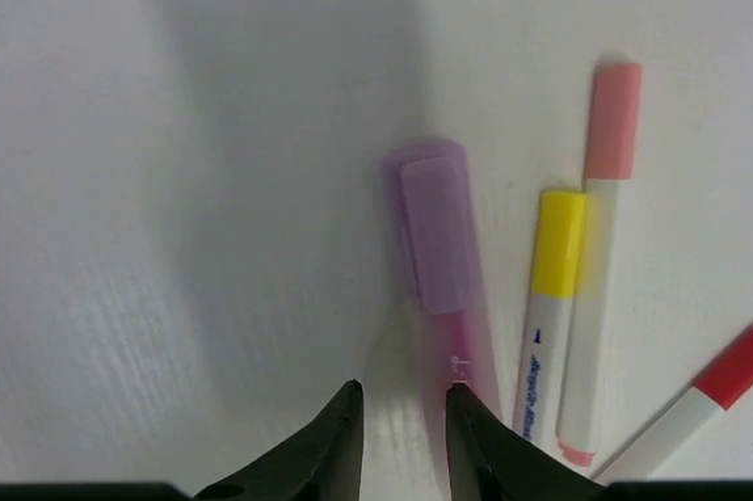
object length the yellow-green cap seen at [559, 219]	30 mm
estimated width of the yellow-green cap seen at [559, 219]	13 mm
